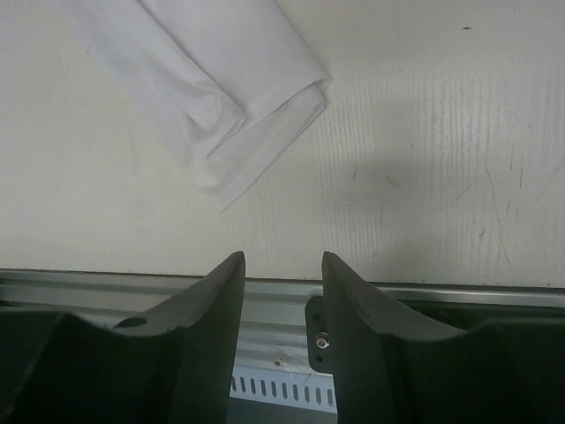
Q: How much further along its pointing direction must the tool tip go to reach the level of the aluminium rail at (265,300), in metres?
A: 0.060 metres ahead.
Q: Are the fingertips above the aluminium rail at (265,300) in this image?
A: Yes.
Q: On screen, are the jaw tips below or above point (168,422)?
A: The jaw tips appear above point (168,422) in the image.
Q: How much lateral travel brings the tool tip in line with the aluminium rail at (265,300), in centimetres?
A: I'd say 1.5 centimetres to the left.
